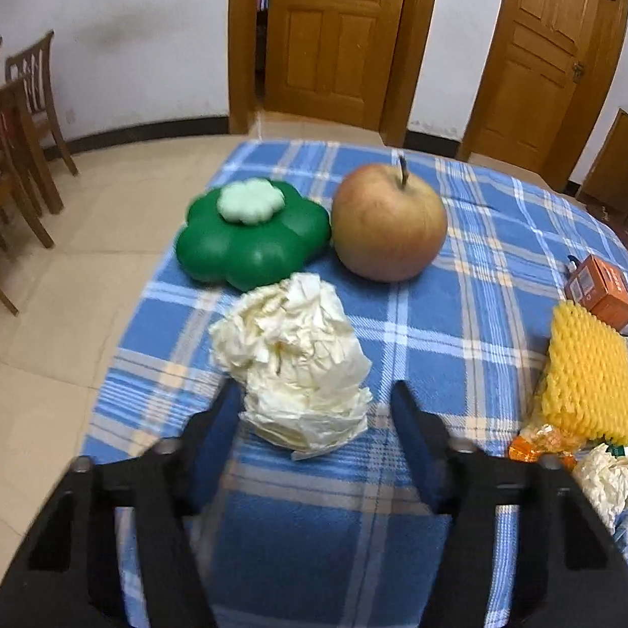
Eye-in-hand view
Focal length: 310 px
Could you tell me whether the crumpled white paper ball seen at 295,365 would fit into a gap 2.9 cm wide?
no

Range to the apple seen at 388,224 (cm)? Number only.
14.4

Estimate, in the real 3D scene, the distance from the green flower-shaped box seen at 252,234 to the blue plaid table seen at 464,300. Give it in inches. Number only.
5.3

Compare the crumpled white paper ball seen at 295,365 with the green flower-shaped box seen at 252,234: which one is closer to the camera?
crumpled white paper ball

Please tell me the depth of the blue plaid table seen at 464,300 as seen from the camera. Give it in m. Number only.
0.183

